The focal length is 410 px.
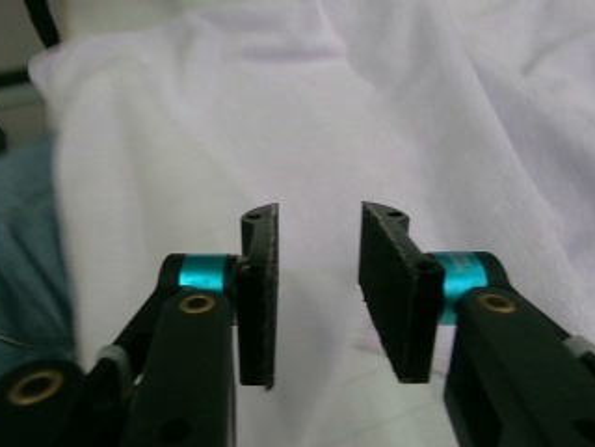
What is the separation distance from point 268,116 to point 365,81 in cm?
7.7

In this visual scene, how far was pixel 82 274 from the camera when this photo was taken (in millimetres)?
205

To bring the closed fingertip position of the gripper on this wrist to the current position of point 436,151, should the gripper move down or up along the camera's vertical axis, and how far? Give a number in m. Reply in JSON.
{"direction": "up", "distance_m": 0.050}

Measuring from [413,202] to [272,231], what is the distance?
6.01 inches

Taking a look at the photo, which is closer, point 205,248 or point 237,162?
point 205,248

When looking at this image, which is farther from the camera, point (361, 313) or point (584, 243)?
point (584, 243)

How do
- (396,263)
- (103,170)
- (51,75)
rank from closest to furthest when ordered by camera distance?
(396,263), (103,170), (51,75)

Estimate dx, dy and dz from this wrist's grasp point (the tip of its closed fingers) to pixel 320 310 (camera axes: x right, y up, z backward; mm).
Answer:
(7, -35, -81)

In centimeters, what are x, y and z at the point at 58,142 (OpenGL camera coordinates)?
(-15.9, 5.4, -26.0)

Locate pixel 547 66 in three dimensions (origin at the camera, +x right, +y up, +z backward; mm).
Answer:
(182, 115, -301)

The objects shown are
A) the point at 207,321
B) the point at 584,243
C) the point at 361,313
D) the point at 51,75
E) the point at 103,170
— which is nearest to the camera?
the point at 207,321

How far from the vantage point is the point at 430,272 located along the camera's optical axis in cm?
7.6

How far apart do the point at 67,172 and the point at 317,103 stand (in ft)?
0.550

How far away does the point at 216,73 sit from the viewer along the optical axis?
29.7cm

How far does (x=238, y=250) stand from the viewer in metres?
0.211

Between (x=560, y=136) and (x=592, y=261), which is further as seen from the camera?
(x=560, y=136)

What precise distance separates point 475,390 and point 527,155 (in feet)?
0.730

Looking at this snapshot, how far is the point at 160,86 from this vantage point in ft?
0.949

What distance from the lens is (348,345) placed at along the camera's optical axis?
184 mm

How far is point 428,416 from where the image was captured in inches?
6.62

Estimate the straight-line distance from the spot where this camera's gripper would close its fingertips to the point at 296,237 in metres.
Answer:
0.104

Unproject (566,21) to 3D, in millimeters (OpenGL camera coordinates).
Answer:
(217, 163, -335)

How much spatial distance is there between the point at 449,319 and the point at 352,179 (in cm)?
16.6

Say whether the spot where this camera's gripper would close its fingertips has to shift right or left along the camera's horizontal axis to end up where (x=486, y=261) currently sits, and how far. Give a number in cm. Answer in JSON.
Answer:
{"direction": "right", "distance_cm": 3.5}

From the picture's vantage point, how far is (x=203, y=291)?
0.236 ft

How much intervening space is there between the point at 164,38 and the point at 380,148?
0.672ft

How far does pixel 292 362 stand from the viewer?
180 millimetres
